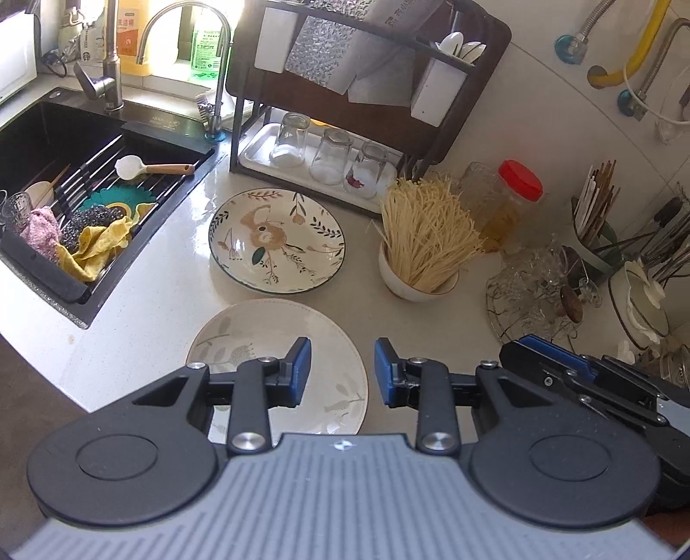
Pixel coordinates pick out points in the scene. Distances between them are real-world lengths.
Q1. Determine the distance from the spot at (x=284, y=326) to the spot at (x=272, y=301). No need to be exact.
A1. 3 cm

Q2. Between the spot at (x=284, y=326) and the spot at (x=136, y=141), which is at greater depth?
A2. The spot at (x=136, y=141) is deeper.

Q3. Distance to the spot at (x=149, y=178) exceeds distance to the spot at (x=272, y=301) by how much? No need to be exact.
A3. My estimate is 20 cm.

